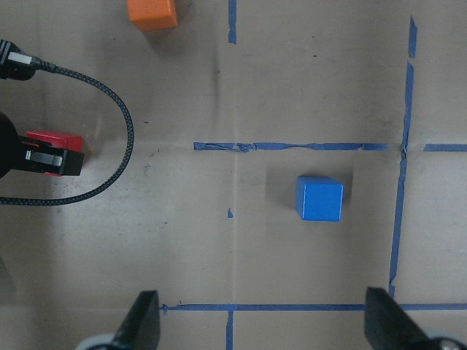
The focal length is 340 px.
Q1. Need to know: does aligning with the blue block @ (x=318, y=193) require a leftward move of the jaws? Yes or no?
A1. No

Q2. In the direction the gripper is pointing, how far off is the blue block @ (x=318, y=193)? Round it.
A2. 26 cm

